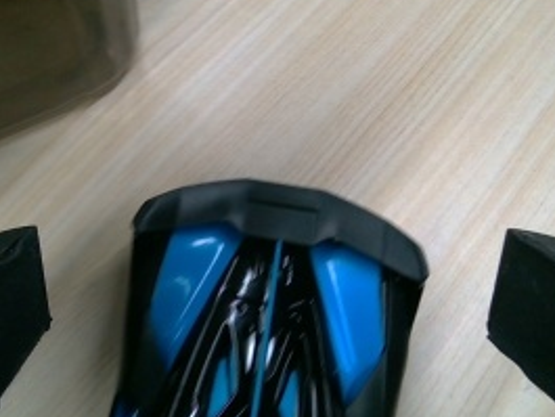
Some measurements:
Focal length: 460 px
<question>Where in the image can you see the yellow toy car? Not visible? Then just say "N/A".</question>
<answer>N/A</answer>
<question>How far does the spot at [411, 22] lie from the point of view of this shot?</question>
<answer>7.2 inches.</answer>
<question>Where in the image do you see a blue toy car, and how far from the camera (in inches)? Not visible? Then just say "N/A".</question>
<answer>[269, 325], 4.0 inches</answer>
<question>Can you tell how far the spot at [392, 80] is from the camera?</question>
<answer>6.7 inches.</answer>
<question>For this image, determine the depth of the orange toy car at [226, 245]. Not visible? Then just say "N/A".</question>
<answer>N/A</answer>
